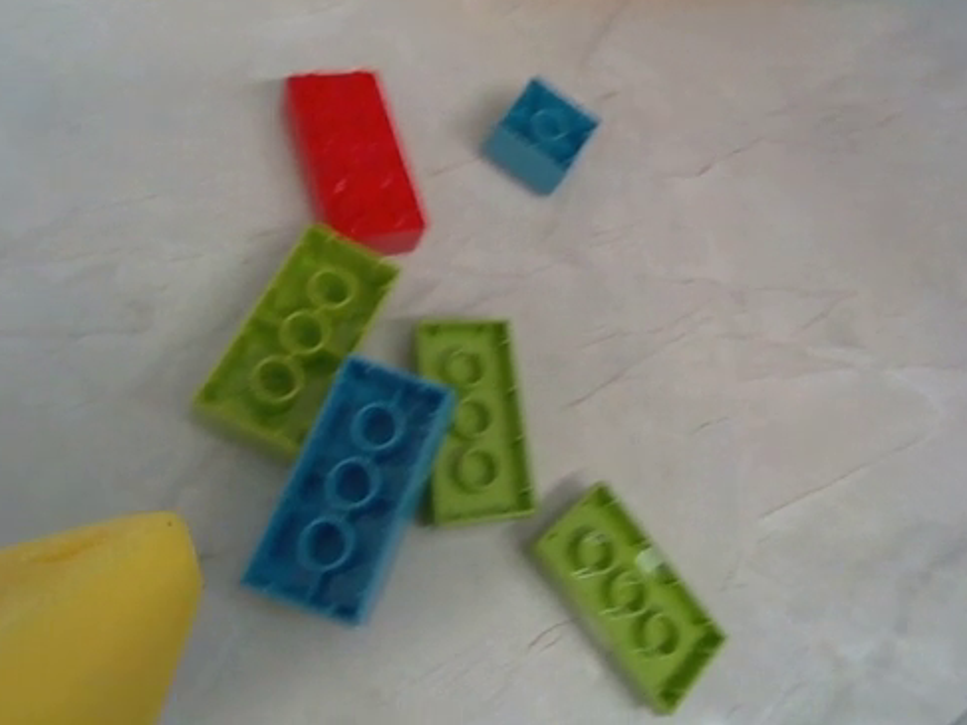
Ranking the objects by how close they appear to the image's bottom edge, closest first, does the blue brick seen at (322,559) rank above the red studded lego seen at (344,136)? Answer: yes
If you were aiming the camera, would you swing it right or left to put the blue brick seen at (322,559) dead centre? Answer: left
